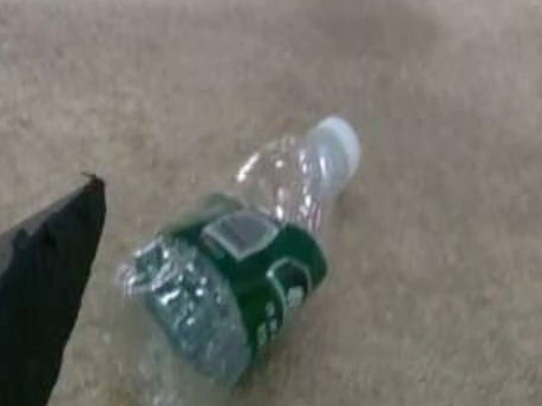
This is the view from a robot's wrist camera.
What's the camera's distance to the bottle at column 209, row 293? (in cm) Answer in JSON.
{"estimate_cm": 23.7}
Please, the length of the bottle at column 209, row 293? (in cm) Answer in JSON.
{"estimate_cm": 13.4}
